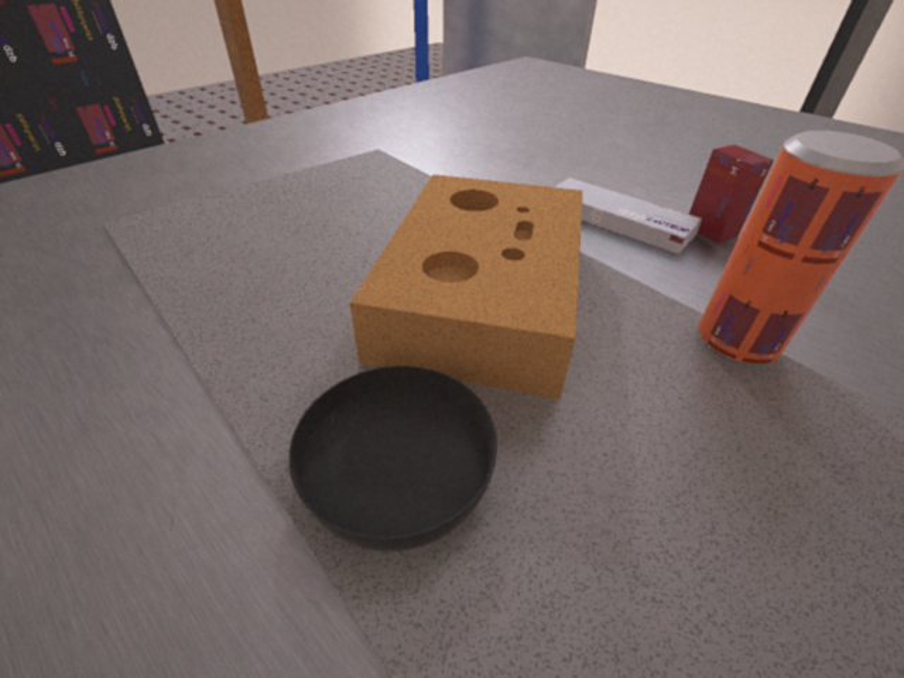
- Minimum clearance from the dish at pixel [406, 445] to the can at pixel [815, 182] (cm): 16.9
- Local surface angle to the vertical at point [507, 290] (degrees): 90
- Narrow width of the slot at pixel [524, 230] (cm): 1.3
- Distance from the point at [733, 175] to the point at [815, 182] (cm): 18.8
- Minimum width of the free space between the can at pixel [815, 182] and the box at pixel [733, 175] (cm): 11.8
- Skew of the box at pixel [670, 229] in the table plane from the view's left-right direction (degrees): 40
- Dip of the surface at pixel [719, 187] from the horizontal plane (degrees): 90
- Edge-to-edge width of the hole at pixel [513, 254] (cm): 1.6
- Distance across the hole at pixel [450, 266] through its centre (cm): 3.7
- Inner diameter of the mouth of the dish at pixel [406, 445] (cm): 10.2
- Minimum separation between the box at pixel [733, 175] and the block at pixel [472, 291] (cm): 12.4
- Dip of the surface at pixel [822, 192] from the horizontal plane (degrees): 90
